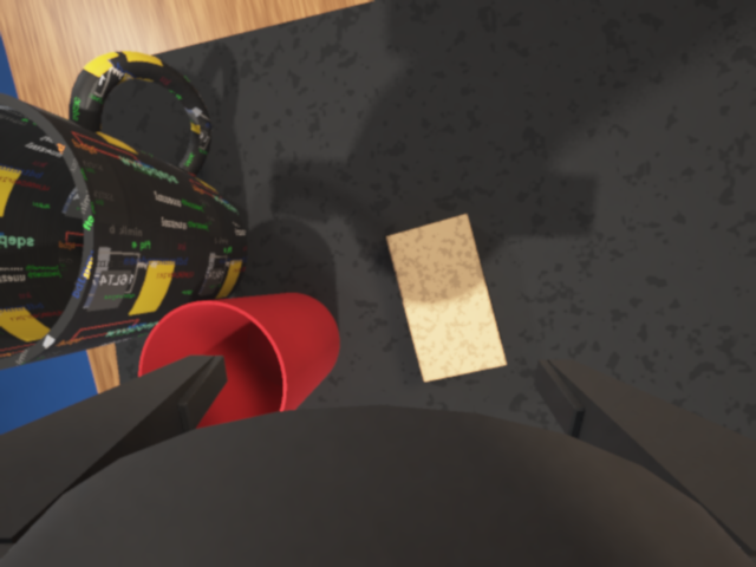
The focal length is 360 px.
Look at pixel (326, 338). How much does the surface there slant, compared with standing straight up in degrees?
2

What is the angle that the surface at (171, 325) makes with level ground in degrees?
88

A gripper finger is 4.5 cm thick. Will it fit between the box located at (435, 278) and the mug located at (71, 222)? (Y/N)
Y

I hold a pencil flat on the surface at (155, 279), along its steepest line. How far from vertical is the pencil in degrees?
1

